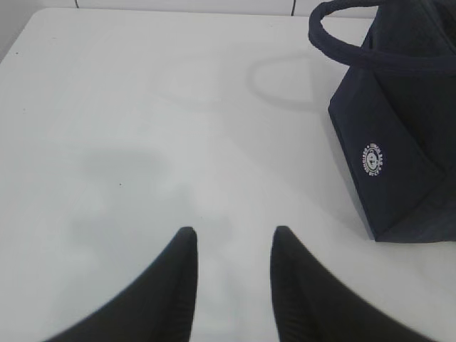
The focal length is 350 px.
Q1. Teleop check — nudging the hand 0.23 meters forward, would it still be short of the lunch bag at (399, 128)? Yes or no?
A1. no

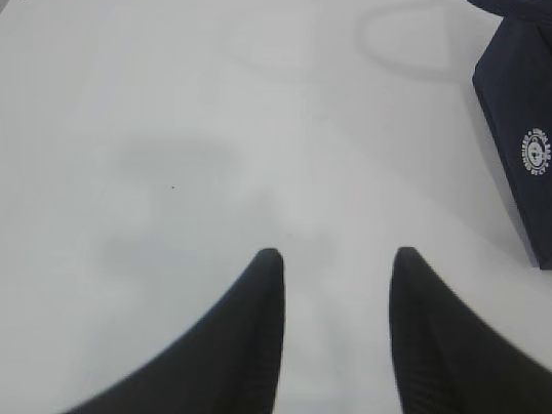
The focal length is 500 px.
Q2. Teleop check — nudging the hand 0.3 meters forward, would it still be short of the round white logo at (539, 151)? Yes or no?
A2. no

